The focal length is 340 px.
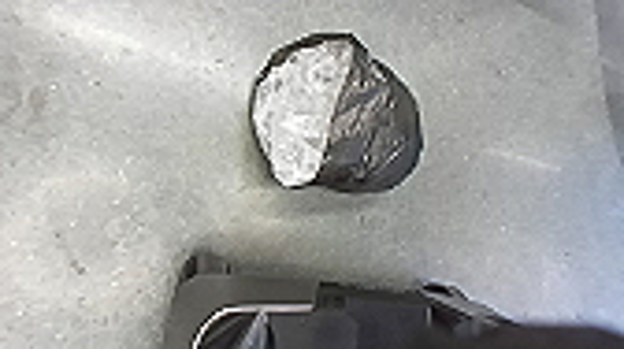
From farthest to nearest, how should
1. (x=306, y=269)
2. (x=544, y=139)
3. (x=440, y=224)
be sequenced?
(x=544, y=139) > (x=440, y=224) > (x=306, y=269)

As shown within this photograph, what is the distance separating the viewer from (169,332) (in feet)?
1.684

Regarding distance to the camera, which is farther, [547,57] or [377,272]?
[547,57]

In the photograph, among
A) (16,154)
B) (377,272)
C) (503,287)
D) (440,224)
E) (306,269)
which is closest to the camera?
(16,154)

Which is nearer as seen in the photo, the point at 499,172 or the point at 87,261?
the point at 87,261

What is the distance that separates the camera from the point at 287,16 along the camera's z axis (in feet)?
2.573

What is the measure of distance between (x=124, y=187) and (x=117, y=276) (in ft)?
0.555

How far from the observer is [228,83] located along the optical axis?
721 mm

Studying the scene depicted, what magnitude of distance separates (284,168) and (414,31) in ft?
2.031

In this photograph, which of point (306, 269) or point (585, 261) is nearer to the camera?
point (306, 269)

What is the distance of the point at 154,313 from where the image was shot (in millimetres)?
655

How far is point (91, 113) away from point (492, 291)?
116.2 centimetres

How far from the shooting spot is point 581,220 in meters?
1.283

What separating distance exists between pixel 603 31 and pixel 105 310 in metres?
1.963

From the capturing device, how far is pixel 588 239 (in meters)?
1.298

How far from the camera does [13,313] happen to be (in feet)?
1.900

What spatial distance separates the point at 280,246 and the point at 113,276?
32.5 cm

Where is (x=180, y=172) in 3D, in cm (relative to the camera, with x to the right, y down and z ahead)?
(-26.3, -0.4, 67.2)

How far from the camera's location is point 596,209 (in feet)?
4.365

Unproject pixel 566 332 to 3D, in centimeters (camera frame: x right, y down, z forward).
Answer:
(19.0, 11.8, 25.2)

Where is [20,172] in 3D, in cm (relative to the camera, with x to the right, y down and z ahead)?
(-49.7, -0.3, 57.4)

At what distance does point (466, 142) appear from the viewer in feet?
3.369

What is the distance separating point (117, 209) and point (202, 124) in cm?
22.9
